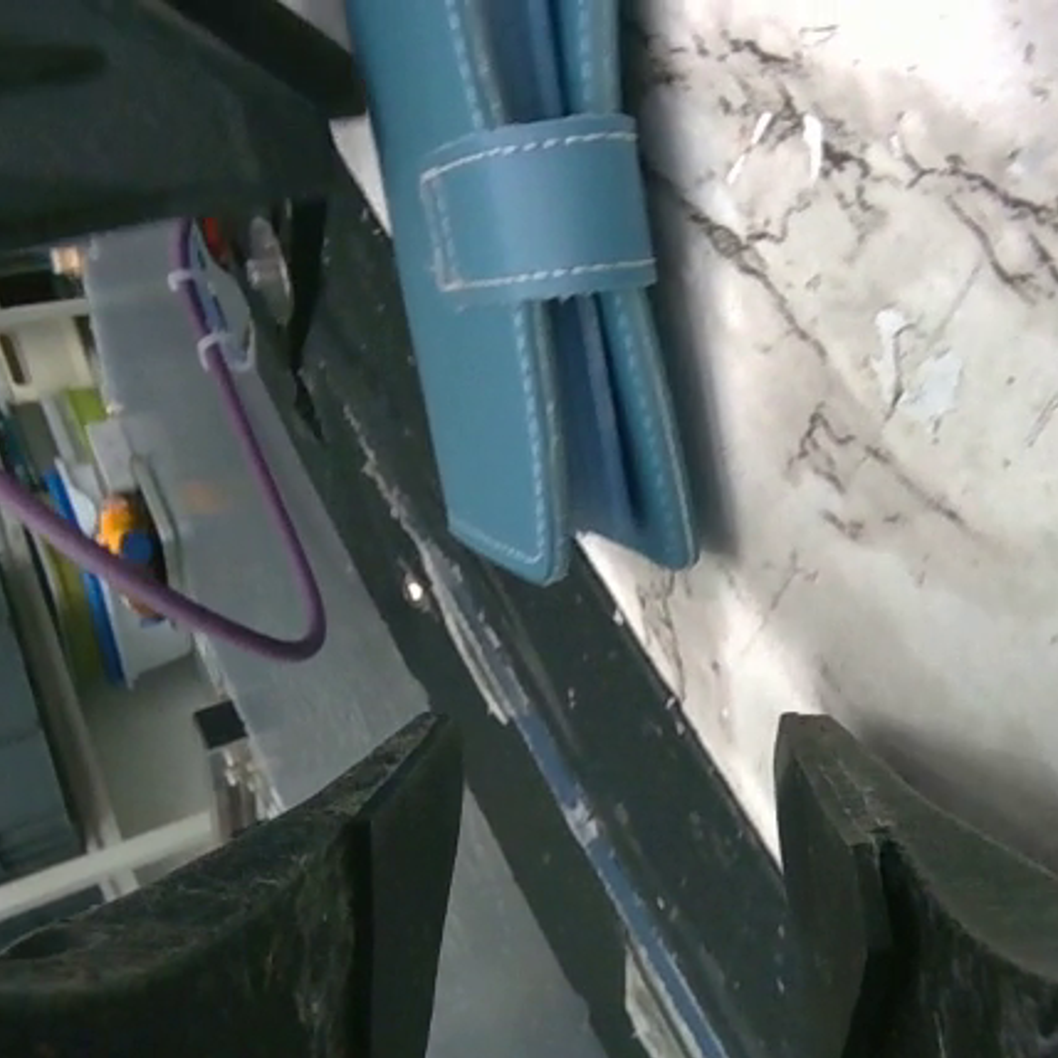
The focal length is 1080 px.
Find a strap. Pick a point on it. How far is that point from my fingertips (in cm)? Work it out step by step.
Where the fingertips would meet: at (621, 733), depth ≈ 14.9 cm
Strap: at (535, 203), depth ≈ 13.9 cm
Ahead = object depth − fingertip depth = 13.9 − 14.9 = -1.0 cm
Right of the fingertips ≈ -1.1 cm
Down from the fingertips ≈ -7.0 cm
Straight-line distance = √(ahead² + right² + down²) = √((-1.0)² + (-1.1)² + (-7.0)²) = 7.2 cm
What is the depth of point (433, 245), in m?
0.16
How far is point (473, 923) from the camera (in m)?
0.36
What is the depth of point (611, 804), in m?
0.23
